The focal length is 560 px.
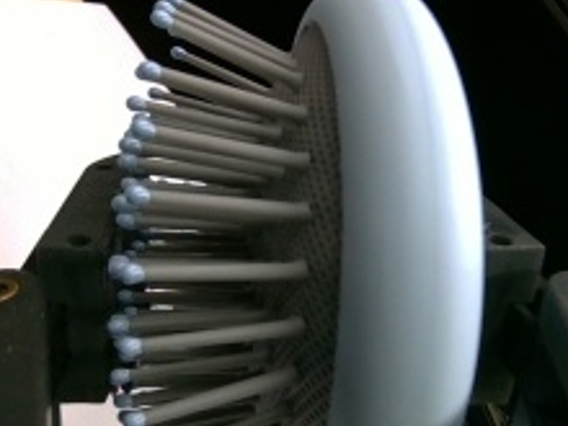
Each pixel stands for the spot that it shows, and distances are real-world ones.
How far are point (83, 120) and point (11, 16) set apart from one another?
0.11 meters

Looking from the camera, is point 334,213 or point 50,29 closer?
point 334,213

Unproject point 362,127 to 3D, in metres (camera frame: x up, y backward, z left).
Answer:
(0.011, -0.073, -0.010)

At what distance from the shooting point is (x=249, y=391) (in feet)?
0.27

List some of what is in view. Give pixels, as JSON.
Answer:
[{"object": "grey bristles", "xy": [200, 228]}]

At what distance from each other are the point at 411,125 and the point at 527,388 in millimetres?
43

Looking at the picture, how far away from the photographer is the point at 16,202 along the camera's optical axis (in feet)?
1.17

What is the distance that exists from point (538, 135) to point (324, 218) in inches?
43.65

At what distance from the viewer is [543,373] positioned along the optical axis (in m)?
0.08

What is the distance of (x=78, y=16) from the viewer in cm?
52.5

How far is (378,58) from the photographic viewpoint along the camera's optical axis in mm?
75

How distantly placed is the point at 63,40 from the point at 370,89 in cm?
48.4

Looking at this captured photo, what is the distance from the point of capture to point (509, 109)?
108.3 centimetres

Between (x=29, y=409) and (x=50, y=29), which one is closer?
(x=29, y=409)

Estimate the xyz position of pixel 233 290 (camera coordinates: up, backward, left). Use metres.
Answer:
(-0.012, -0.090, 0.008)

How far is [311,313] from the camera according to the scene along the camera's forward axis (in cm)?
8.2

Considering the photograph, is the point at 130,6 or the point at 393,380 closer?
the point at 393,380

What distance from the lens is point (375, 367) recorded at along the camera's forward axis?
0.229 ft
